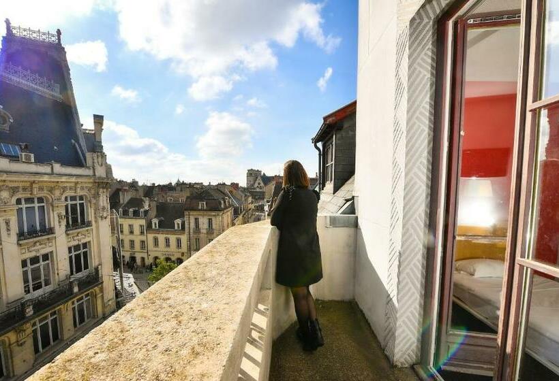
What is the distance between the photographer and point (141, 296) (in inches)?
44.5

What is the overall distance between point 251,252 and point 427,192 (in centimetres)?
158

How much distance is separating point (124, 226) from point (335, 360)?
113 feet

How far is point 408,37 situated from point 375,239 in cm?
204

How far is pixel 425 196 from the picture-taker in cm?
197

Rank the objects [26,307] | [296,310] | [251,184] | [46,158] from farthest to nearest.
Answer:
[251,184]
[46,158]
[26,307]
[296,310]

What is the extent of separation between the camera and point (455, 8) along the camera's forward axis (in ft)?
5.65

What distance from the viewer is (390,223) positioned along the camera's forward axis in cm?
226

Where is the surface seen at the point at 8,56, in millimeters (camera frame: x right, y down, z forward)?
(-17055, -8474, 14414)

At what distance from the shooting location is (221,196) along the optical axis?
30.9 m

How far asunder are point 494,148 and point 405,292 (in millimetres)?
4106

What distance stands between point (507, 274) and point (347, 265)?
251 centimetres

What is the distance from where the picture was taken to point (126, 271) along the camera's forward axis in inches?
1134

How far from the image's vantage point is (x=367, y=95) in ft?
10.2

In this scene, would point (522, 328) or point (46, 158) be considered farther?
point (46, 158)

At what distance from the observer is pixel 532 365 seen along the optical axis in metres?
1.83

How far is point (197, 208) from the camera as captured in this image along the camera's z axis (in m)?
28.2

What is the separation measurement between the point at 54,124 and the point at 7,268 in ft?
31.2

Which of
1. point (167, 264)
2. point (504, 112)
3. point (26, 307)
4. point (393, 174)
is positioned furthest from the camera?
point (167, 264)

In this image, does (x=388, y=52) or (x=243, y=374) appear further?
(x=388, y=52)

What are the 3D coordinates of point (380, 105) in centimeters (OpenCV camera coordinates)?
(114, -97, 260)

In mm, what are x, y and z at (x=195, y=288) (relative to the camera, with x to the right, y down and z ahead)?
(-446, 526, 1223)

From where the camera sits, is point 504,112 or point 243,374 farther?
point 504,112
